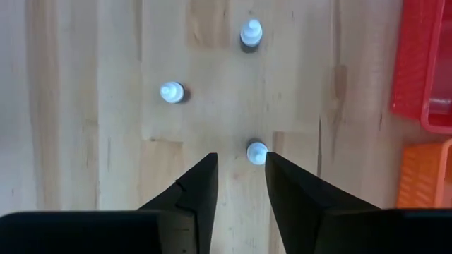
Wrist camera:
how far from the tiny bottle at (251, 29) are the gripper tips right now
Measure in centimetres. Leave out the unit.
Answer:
11.6
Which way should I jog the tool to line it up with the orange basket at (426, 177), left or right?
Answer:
right
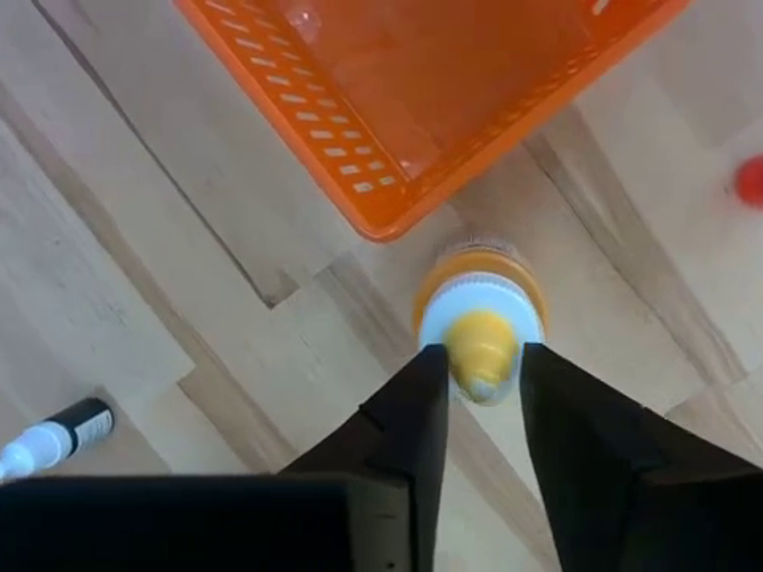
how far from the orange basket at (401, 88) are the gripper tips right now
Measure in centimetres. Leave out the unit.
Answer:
13.1
